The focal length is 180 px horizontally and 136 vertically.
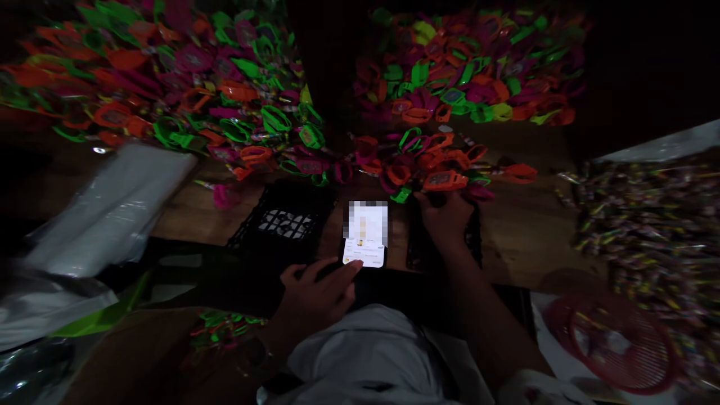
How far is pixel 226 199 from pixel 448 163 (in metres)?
0.42

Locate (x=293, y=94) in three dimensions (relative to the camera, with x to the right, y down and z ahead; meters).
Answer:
(-0.113, -0.267, 0.327)

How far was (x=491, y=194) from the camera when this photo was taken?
32.1 centimetres

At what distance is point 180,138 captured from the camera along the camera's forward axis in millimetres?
297

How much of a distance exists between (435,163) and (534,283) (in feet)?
1.05

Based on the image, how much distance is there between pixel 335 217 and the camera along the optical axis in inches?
12.43

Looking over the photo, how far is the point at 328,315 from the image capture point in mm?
223

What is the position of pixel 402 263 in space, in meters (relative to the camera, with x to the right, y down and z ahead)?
(0.081, 0.133, 0.294)

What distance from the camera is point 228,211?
0.32m

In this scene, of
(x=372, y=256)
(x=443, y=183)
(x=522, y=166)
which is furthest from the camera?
(x=522, y=166)

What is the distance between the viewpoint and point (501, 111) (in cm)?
38.5

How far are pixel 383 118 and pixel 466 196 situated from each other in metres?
0.28

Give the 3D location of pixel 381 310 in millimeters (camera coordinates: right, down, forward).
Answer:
(47, 243, 302)

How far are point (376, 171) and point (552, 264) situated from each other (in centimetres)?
37.9

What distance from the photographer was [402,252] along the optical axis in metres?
0.30

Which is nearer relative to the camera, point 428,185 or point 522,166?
point 428,185

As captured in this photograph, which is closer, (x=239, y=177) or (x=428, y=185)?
(x=428, y=185)

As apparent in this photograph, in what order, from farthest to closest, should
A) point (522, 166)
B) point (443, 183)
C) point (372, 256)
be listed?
point (522, 166)
point (372, 256)
point (443, 183)

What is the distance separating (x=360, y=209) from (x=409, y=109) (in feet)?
1.02

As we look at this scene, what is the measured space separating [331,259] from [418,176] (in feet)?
0.79

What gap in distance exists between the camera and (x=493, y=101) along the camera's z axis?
1.278ft

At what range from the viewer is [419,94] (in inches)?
15.18
